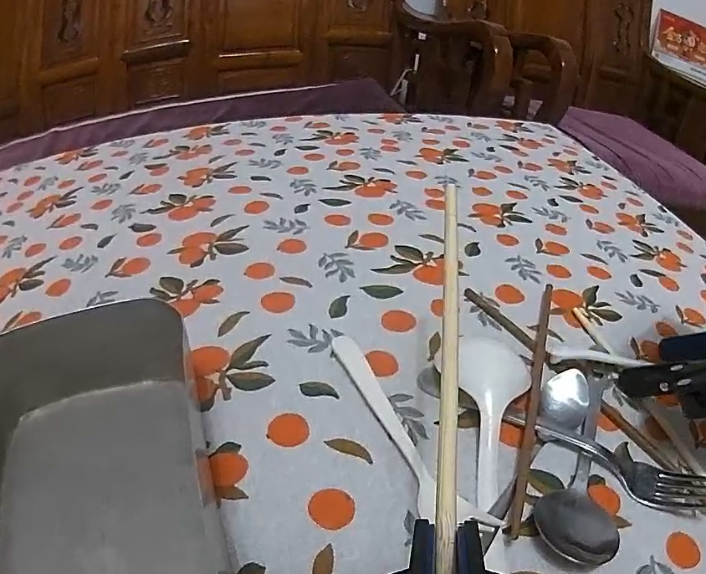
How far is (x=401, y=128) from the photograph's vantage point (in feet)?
2.10

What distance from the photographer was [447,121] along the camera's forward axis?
0.69 metres

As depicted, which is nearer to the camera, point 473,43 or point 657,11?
point 473,43

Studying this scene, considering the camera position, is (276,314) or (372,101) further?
(372,101)

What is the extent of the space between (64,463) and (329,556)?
0.14 meters

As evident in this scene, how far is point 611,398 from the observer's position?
0.892 feet

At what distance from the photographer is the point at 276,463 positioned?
23.0 cm

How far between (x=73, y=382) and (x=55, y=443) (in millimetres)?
34

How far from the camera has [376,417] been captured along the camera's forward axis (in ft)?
0.84

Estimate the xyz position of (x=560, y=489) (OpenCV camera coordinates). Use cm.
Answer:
(10.0, 9.7, 22.1)

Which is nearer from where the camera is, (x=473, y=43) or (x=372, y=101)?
(x=473, y=43)

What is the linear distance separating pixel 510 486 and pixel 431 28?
97.5 cm

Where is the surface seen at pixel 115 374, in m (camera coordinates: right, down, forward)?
(-0.130, 0.040, 0.257)

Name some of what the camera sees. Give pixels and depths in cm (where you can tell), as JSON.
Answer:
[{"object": "grey tray", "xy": [63, 509], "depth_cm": 19.9}, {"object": "pale wooden chopstick", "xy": [448, 374]}, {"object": "white plastic fork", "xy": [381, 416], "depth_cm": 25.2}, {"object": "metal spoon", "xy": [574, 535], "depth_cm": 18.6}, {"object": "white ladle spoon", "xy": [490, 374], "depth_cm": 25.7}, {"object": "metal fork", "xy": [649, 476], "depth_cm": 22.5}]

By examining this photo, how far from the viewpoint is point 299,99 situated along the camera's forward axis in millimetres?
1111

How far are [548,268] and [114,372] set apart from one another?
0.32m

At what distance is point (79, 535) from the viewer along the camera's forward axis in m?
0.19

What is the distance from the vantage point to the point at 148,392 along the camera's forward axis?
0.851 feet
